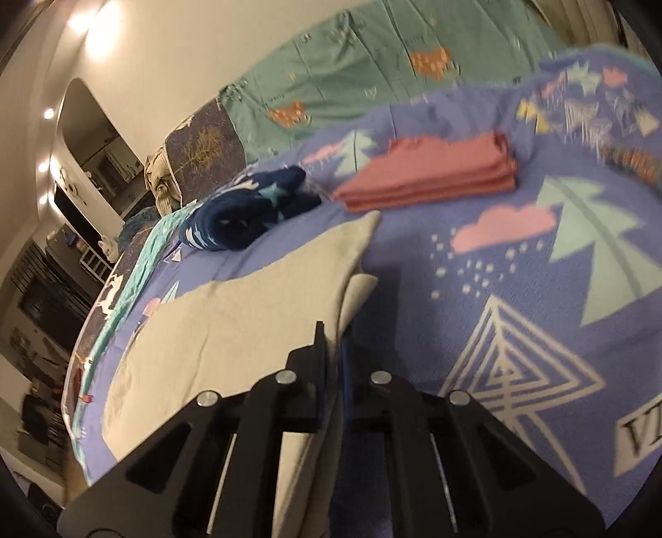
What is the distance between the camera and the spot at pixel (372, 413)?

around 6.6 cm

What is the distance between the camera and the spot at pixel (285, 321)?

around 19.5 cm

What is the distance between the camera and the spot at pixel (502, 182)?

around 18.3 cm

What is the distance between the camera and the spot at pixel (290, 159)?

around 59.5 cm

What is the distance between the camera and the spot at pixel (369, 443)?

around 10.6 cm

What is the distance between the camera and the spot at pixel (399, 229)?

around 22.6 cm

